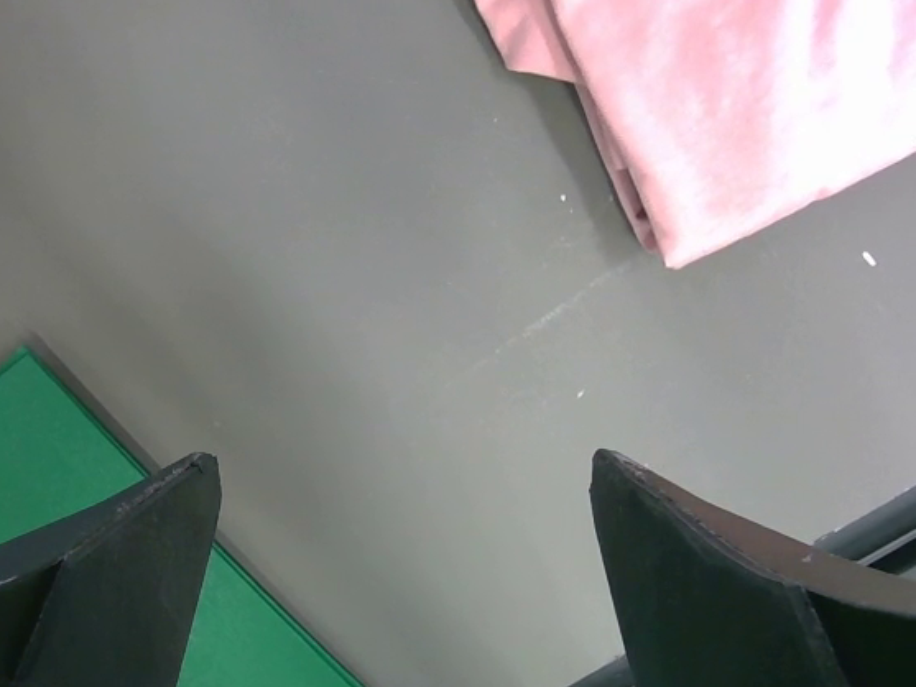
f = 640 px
1. How far are the fingers' ends from the pink cloth at column 739, row 106 in inches? No need to be exact.
8 in
2. How far away along the pointing direction is the green board at column 18, row 457 from the gripper fingertips in inches? No need to be exact.
3 in
3. Please report the left/right offset of the green board at column 18, row 457 from the gripper. Measure in inches. No need to be exact.
left: 7 in
